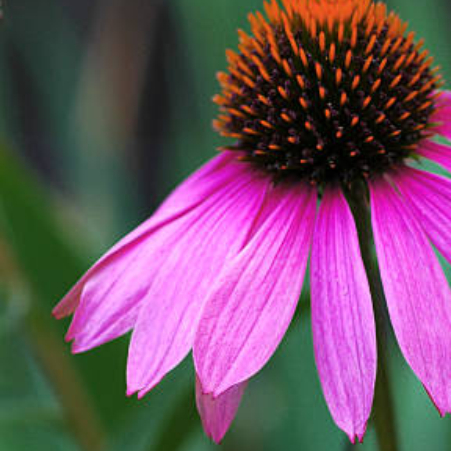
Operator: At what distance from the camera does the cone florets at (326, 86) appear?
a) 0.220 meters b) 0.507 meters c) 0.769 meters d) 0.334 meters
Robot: a
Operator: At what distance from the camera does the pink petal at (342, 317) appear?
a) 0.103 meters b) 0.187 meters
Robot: b
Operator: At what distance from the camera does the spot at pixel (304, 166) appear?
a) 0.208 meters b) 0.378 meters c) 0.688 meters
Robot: a
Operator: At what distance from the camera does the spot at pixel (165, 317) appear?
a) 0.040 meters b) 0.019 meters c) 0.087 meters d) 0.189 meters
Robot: d
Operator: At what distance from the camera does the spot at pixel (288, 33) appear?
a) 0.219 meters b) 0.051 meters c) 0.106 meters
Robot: a
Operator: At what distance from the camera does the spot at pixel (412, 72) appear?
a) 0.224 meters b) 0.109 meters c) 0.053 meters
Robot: a
